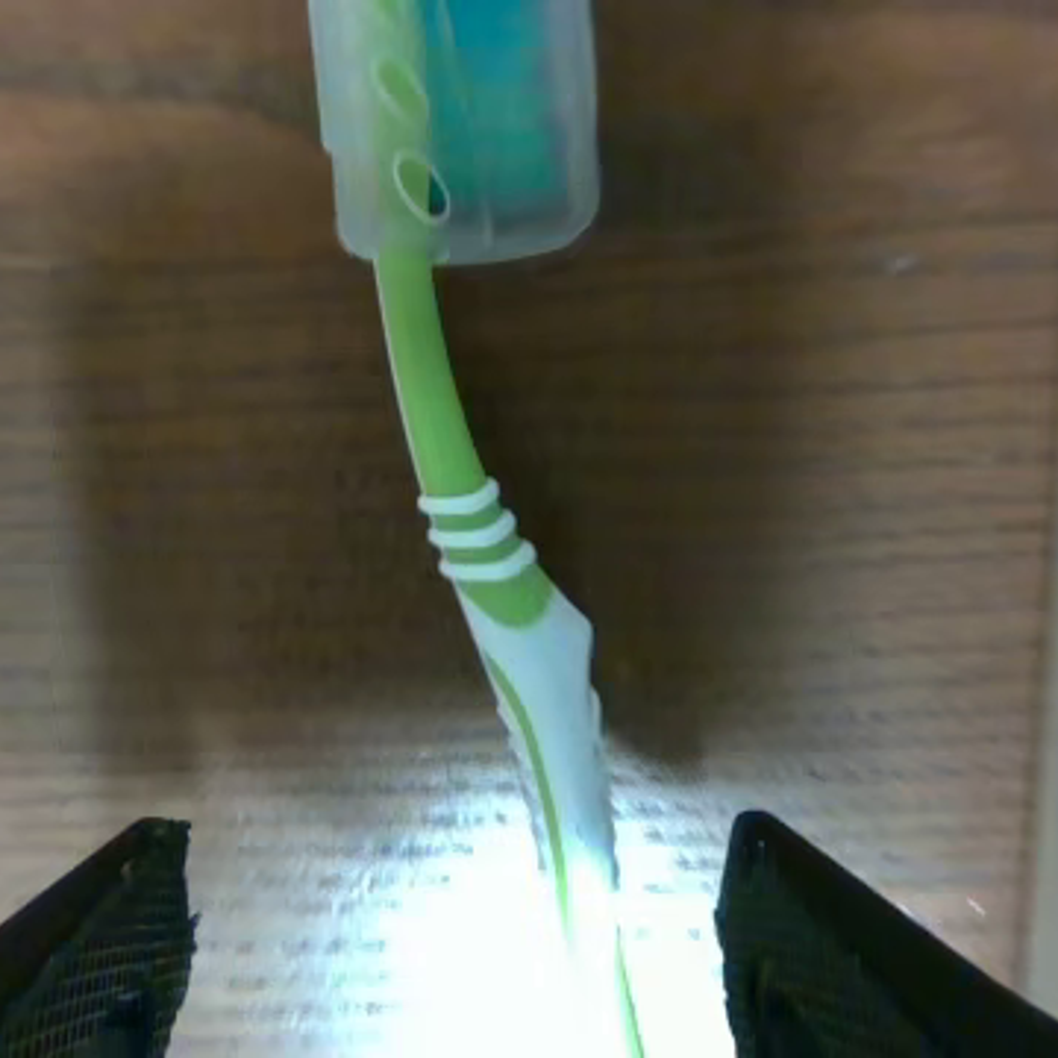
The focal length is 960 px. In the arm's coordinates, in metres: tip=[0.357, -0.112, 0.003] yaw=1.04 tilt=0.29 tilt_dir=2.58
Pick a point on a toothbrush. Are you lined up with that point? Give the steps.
Toothbrush: at (456, 77)
Going straight down, the gripper lands at: (423, 807)
Error right in the image ≈ 0.002 m
Error up in the image ≈ 0.075 m
Image right, in the arm's axes = (cos(yaw), sin(yaw)) = (cos(1.04), sin(1.04)) = (0.506, 0.862)
Image up, in the arm's axes = (-sin(yaw), cos(yaw)) = (-0.862, 0.506)
Move = error right × image right + error up × image up = 0.002 × (0.506, 0.862) + 0.075 × (-0.862, 0.506) = (-0.064, 0.040) m
Target = tip + move = (0.357, -0.112) + (-0.064, 0.040) = (0.293, -0.072) m
Distance to move = √((-0.064)² + 0.040²) = 0.075 m
Lined up (within 0.02 m)? 0.075 ≥ 0.02, so no
